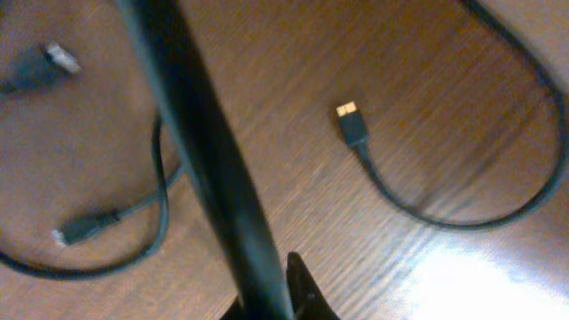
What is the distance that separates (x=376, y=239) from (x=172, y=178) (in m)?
0.145

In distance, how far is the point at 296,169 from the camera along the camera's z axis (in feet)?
0.652

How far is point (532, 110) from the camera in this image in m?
0.203

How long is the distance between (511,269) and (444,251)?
0.160 feet

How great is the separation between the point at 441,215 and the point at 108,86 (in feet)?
0.812

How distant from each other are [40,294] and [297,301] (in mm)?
220

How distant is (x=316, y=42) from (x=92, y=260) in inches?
8.48

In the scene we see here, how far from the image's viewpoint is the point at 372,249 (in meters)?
0.197

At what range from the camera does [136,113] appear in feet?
0.651

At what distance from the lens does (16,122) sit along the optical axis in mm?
197

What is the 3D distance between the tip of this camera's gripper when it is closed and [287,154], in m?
0.111

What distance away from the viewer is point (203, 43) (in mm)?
201

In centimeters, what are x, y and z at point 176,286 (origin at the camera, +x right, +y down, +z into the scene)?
(-7.2, 8.6, 19.5)

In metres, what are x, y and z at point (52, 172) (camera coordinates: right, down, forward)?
(-0.157, 0.009, 0.196)

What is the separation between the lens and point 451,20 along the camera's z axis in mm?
204

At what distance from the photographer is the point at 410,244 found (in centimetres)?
19.8

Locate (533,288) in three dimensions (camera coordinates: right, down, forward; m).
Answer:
(0.174, 0.089, 0.198)

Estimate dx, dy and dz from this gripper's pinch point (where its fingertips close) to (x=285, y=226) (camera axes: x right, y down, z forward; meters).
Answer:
(0.003, 0.011, 0.102)

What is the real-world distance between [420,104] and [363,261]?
117mm

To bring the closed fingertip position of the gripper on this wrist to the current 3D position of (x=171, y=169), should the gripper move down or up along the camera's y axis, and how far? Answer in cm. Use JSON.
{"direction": "up", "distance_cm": 2.8}

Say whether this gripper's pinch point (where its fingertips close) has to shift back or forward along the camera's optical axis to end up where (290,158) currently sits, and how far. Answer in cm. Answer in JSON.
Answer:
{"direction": "forward", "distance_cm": 10.4}

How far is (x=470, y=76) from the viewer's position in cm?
20.3
